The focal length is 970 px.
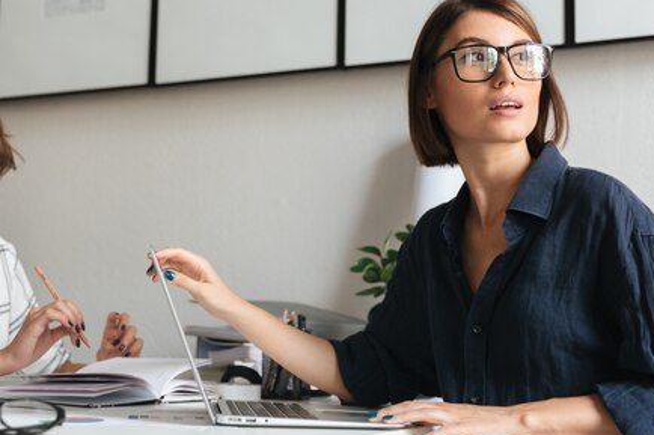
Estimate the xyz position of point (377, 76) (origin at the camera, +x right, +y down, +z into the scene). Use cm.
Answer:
(12, -35, 239)

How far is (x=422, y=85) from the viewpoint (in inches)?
64.0

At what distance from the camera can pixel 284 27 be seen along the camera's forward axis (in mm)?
2467

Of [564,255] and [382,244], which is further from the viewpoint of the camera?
[382,244]

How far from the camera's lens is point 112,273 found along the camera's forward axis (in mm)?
2707

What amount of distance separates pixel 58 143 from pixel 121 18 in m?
0.42

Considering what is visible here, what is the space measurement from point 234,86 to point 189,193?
0.32 metres

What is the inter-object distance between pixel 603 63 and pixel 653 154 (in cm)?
23

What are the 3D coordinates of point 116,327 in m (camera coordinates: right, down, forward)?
(-0.41, 0.21, 1.88)

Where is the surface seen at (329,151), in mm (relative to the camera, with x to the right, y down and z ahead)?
(6, -167, 2445)

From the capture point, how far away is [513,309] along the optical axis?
4.42 feet

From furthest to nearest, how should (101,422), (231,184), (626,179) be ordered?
(231,184) > (626,179) > (101,422)

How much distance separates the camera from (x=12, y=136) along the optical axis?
2658 millimetres

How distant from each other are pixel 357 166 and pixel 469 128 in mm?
941

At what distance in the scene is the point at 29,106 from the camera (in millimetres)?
2859

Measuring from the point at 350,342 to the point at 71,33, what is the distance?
5.18ft

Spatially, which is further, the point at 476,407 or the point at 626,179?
the point at 626,179

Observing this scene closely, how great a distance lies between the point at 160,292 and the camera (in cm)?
262

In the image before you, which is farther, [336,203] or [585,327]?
[336,203]

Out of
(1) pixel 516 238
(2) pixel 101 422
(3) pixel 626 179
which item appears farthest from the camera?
(3) pixel 626 179

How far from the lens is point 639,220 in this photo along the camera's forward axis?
1.31m

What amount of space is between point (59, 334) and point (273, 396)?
0.37 metres

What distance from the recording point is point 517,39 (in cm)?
148
